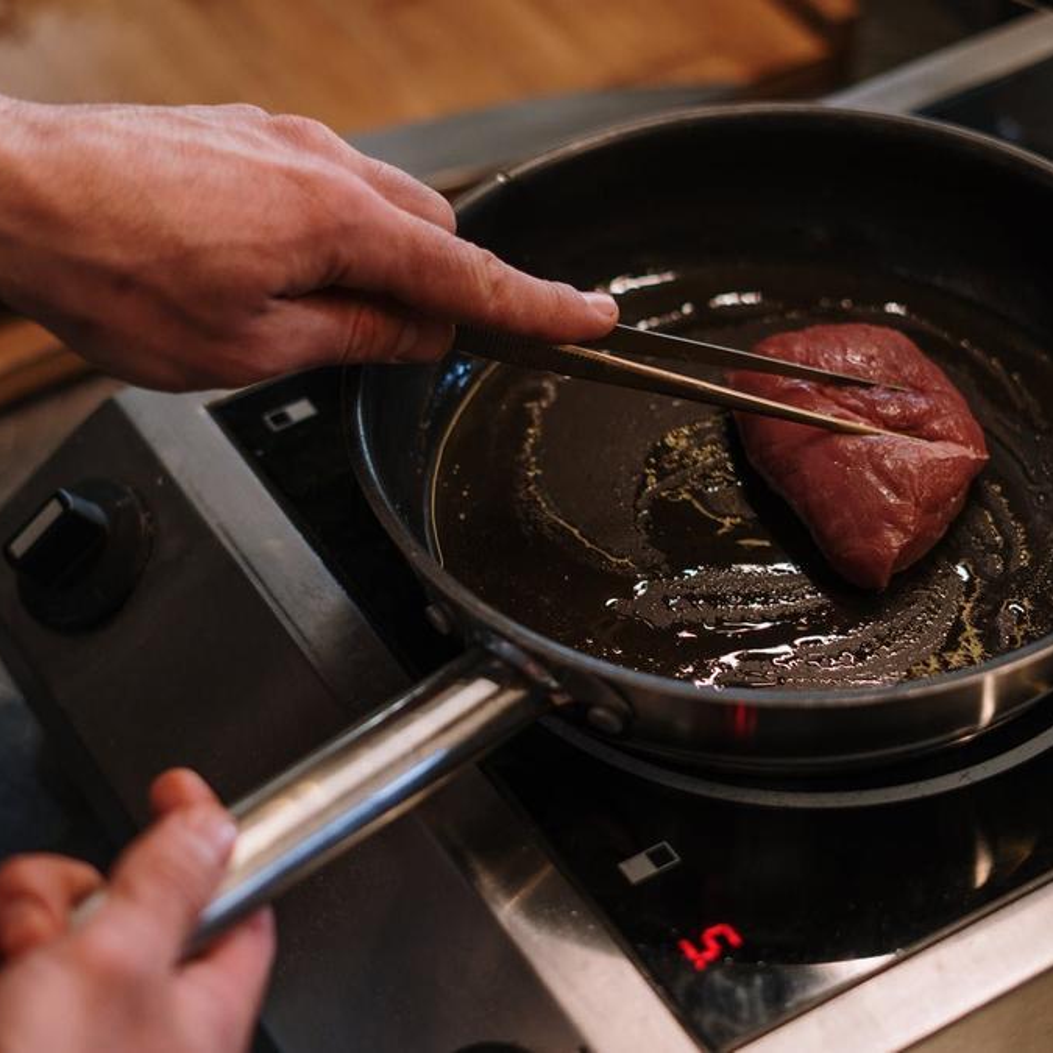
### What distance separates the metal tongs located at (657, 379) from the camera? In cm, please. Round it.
78 centimetres

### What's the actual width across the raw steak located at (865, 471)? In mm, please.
81 millimetres

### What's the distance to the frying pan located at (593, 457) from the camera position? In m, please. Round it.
0.84 metres

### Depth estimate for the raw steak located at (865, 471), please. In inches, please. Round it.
31 inches

